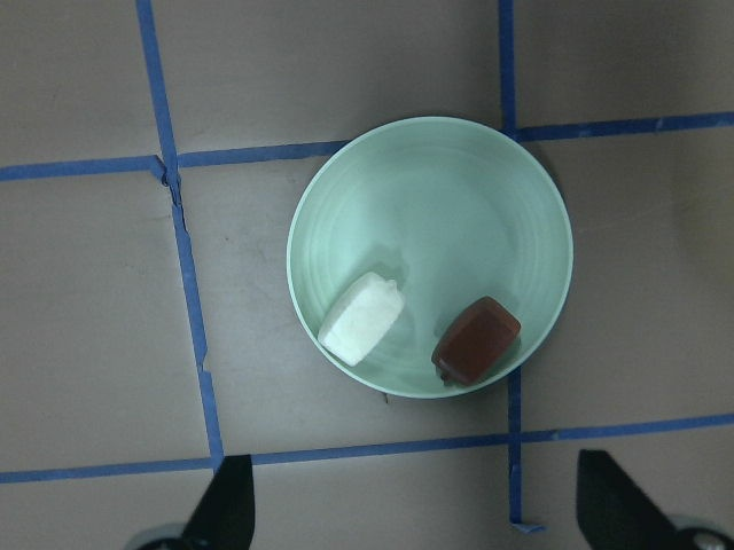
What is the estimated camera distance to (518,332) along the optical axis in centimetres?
36.6

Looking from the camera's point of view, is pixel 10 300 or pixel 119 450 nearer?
pixel 10 300

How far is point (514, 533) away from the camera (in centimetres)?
46.4

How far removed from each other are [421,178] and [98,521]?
1.278 feet

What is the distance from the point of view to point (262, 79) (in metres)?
0.355

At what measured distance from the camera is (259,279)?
0.395 m

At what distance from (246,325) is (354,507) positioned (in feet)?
0.600

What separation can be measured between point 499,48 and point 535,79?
3.2 centimetres

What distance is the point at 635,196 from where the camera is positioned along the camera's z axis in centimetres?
38.6

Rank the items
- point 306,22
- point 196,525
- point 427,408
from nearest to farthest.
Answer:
point 196,525, point 306,22, point 427,408

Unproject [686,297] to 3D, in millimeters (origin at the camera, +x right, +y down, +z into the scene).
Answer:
(237, 17, 408)

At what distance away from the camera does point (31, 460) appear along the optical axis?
43.2 centimetres

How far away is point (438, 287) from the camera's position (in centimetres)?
39.7

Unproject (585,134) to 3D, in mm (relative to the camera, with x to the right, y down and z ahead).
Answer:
(145, -98, 373)

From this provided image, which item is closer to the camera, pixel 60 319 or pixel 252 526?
pixel 252 526

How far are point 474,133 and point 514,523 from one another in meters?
0.330

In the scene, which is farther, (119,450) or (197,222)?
(119,450)

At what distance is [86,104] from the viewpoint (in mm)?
356

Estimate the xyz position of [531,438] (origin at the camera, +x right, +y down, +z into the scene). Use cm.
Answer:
(12.7, 13.4, 43.9)

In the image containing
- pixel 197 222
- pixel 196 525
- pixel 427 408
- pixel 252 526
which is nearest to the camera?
pixel 196 525

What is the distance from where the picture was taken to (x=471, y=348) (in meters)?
0.367

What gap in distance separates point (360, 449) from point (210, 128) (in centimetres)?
27.2

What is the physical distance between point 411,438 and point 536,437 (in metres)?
0.102
